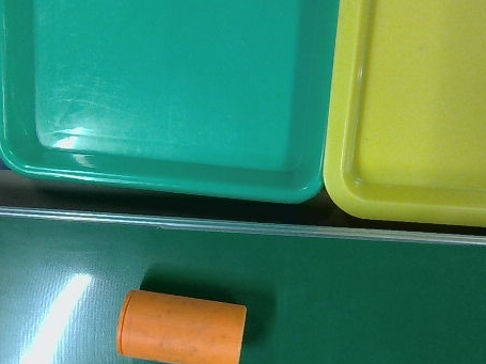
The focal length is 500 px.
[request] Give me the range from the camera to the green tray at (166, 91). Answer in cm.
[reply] 37.7 cm.
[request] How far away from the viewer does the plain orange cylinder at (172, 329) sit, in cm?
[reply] 31.8 cm.
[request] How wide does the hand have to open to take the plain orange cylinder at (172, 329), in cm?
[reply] 4.3 cm.
